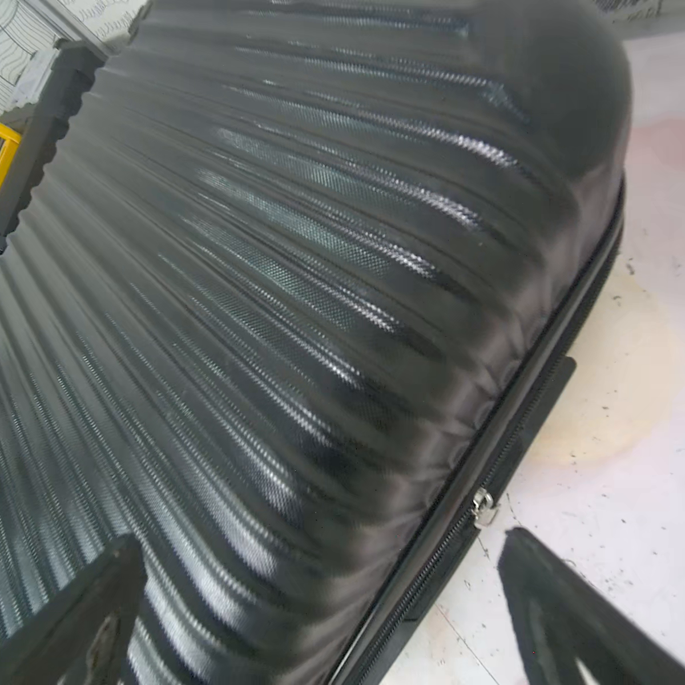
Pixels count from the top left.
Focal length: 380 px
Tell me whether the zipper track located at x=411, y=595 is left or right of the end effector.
Right.
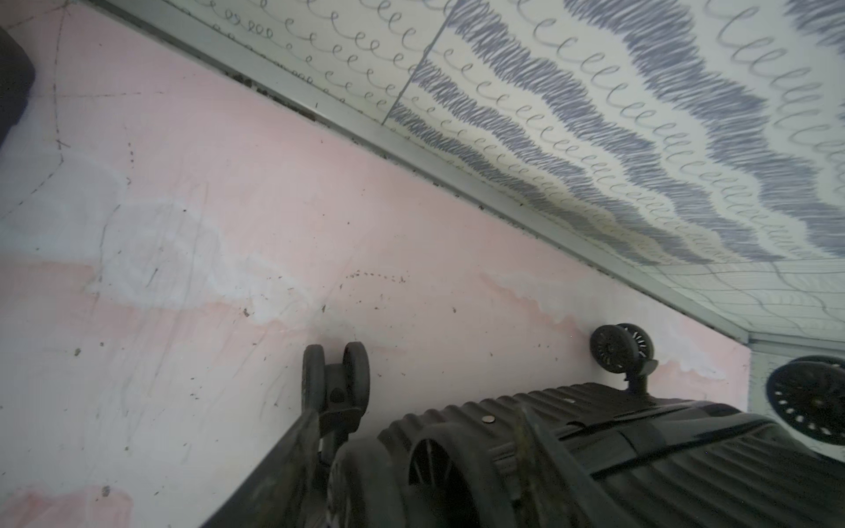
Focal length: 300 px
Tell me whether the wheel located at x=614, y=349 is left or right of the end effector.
Right.
